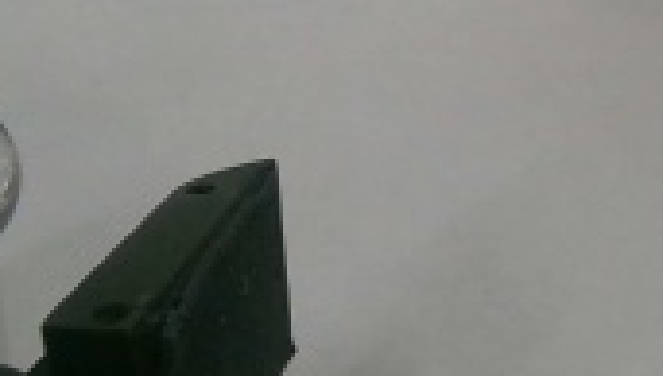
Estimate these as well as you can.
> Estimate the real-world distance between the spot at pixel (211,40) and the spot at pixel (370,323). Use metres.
0.072 m
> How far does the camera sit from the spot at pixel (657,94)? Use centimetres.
21.0 cm
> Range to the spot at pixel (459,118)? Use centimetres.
18.9 cm
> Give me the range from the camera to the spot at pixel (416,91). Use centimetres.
19.1 cm
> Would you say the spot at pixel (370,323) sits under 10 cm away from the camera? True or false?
false
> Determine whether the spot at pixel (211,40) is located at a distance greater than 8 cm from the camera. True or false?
true
